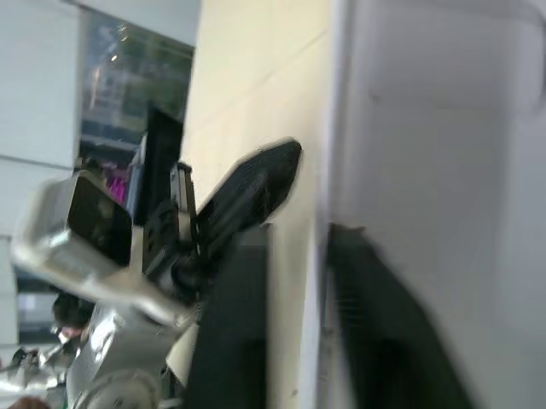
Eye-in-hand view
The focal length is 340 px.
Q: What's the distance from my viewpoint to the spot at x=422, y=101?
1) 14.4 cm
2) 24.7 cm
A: 1
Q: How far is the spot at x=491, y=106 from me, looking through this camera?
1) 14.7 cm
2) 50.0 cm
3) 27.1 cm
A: 1
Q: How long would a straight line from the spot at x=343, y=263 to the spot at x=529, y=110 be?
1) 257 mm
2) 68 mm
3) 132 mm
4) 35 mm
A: 3
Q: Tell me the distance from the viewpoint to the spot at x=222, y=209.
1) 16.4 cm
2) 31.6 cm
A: 1
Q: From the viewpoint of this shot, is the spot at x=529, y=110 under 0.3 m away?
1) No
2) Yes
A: 2
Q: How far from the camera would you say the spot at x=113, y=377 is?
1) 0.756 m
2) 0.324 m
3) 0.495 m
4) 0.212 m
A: 4
